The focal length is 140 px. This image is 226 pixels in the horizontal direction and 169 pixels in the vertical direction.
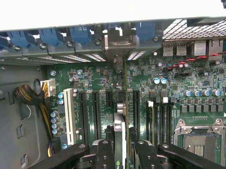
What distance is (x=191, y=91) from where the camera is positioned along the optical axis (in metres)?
0.205

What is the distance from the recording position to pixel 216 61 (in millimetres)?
188

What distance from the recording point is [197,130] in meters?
0.209

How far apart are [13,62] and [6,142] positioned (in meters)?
0.085

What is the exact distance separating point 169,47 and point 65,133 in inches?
7.98

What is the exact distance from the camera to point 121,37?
99mm

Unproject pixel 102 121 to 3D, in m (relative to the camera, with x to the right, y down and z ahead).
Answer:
(-0.016, 0.055, 0.219)

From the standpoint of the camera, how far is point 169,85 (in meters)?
0.208

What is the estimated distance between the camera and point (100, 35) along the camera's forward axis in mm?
99

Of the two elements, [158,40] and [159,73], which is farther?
[159,73]

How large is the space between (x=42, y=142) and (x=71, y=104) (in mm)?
73

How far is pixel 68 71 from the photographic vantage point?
0.215 metres

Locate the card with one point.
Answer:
(119,123)

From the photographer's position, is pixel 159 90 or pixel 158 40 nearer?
pixel 158 40

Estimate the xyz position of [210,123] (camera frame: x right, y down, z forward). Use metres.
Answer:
(0.148, 0.057, 0.210)

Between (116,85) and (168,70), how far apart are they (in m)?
0.080

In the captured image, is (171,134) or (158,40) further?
(171,134)

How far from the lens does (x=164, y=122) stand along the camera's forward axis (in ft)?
0.697
